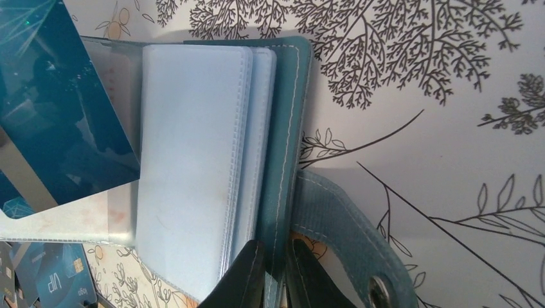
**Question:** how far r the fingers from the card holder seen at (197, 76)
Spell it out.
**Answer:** seven centimetres

